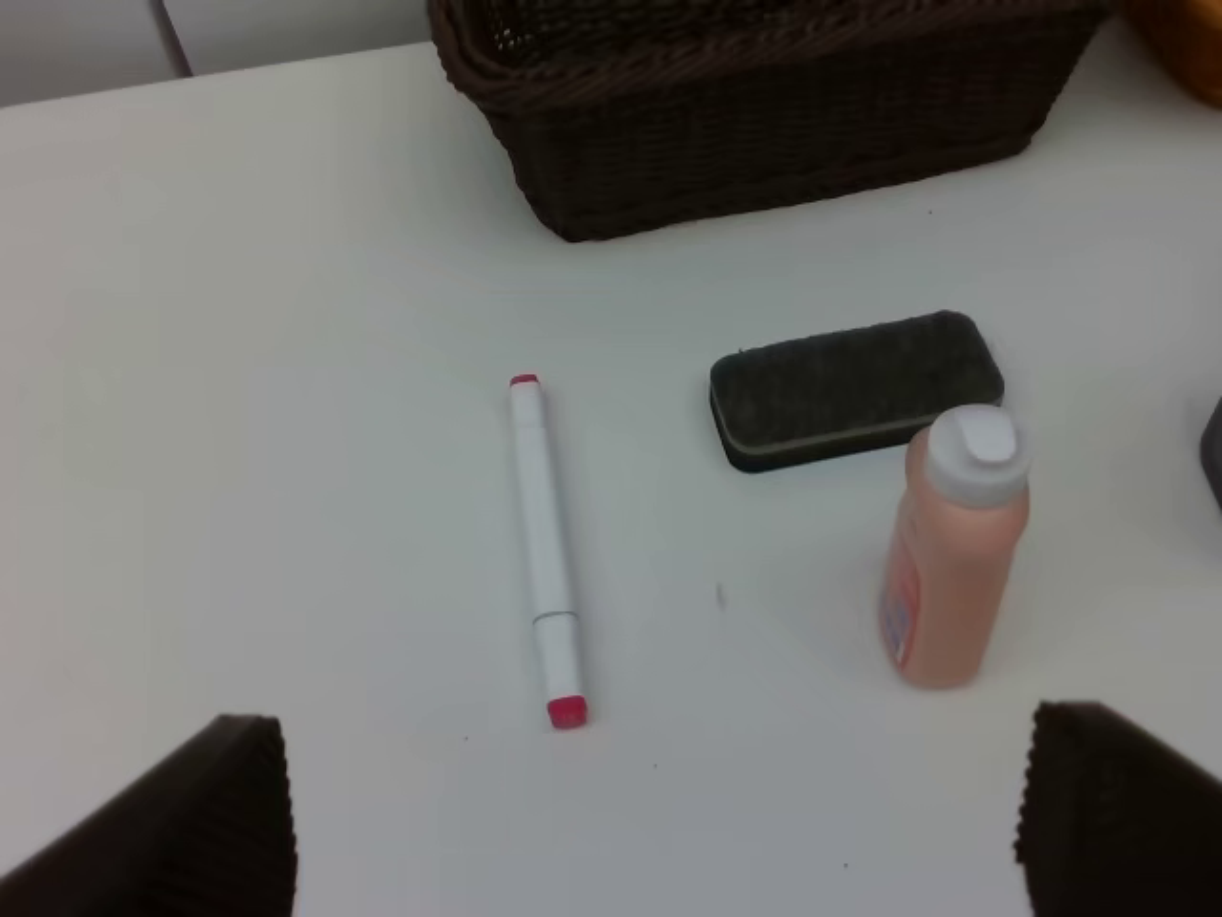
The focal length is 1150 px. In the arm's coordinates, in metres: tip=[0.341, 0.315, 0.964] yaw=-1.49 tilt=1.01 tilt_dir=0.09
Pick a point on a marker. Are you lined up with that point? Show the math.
Marker: at (545, 554)
Going straight down, the gripper lands: below the image
Error right in the image ≈ -0.035 m
Error up in the image ≈ 0.166 m
Image right, in the arm's axes = (cos(yaw), sin(yaw)) = (cos(-1.49), sin(-1.49)) = (0.081, -0.997)
Image up, in the arm's axes = (-sin(yaw), cos(yaw)) = (0.997, 0.081)
Move = error right * image right + error up * image up = -0.035 * (0.081, -0.997) + 0.166 * (0.997, 0.081) = (0.163, 0.048) m
Target = tip + move = (0.341, 0.315) + (0.163, 0.048) = (0.504, 0.363) m
Length of the move = sqrt(0.163^2 + 0.048^2) = 0.170 m
Lined up (within 0.02 m)? 0.170 >= 0.02, so no
